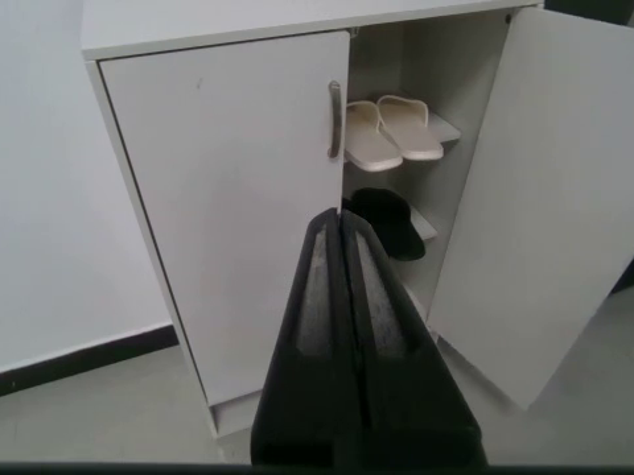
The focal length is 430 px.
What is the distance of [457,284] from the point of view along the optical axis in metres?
0.874

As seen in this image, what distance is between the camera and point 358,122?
2.231 ft

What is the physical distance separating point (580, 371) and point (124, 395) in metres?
1.076

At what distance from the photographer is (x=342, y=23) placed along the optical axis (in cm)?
45.2

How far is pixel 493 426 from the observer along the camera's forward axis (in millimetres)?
951

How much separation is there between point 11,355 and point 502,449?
1.070 metres

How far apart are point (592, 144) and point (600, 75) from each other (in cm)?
8.7

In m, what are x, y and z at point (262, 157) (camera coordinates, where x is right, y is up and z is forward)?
(-0.065, 0.094, 0.510)

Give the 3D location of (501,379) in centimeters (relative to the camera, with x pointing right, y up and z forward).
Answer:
(37.7, -29.2, 89.8)

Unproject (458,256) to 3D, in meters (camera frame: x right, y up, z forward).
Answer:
(0.271, -0.037, 0.841)

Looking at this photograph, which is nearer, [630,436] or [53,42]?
[53,42]

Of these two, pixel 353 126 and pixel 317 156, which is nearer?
pixel 317 156

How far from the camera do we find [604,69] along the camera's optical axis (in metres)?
0.531

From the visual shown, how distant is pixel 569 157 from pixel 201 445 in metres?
0.856

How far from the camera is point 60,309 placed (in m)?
0.888

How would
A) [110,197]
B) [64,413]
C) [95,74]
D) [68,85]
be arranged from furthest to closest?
[64,413] → [110,197] → [68,85] → [95,74]

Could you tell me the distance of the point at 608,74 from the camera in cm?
53.1

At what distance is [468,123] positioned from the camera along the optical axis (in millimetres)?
703

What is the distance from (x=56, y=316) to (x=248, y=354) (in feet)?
1.517

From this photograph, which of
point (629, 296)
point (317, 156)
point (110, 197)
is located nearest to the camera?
point (317, 156)

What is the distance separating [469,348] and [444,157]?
0.420 meters

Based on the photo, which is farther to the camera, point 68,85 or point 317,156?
point 68,85

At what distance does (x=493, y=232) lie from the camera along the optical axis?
75.6cm
